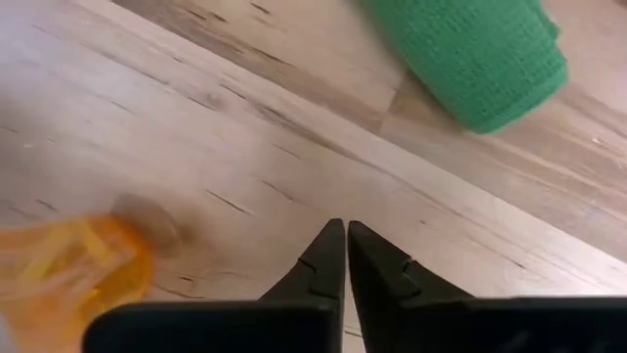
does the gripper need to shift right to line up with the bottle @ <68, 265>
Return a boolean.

False

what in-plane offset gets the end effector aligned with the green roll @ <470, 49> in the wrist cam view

Right: 0.035 meters / up: 0.058 meters.

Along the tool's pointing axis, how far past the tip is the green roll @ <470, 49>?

Approx. 0.006 meters.

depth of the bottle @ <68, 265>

Approx. 0.095 meters.

